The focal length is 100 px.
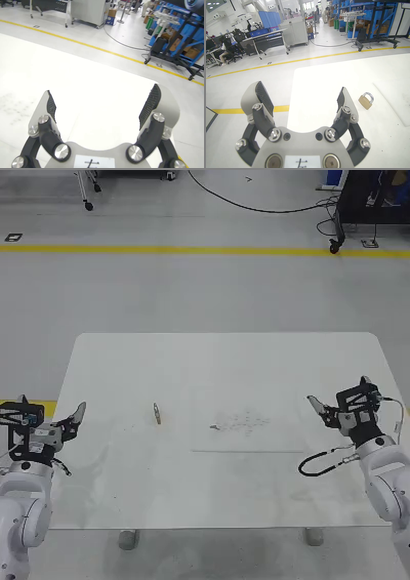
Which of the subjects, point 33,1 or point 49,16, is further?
point 49,16

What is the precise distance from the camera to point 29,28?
80.72 inches

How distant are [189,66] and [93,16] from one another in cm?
262.0

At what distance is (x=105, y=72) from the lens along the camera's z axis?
0.451m

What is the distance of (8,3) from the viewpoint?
270.7 centimetres

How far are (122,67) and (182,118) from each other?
3.486 feet

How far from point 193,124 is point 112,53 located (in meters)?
1.625

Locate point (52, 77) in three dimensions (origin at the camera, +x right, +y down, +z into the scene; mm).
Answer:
(-190, -26, 366)

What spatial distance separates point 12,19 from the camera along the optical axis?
2219mm

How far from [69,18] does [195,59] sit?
3449 millimetres

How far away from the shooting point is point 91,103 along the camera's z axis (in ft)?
1.085

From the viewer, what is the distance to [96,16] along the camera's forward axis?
267.5 centimetres

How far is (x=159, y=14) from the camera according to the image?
2197 millimetres

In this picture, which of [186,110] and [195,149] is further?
[186,110]

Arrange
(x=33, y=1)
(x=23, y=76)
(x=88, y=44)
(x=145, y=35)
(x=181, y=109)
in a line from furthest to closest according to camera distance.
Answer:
(x=145, y=35) → (x=33, y=1) → (x=88, y=44) → (x=181, y=109) → (x=23, y=76)

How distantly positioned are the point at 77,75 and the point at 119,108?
205 millimetres

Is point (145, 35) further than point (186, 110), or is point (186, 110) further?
point (145, 35)

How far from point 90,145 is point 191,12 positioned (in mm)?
2260

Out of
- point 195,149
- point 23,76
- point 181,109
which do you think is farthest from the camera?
point 181,109

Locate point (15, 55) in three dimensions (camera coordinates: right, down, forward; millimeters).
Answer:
(-386, -127, 400)

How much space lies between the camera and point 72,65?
1.441 feet

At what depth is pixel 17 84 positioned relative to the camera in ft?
1.020

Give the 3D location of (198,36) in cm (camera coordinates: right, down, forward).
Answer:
(190.9, -93.4, 197.3)
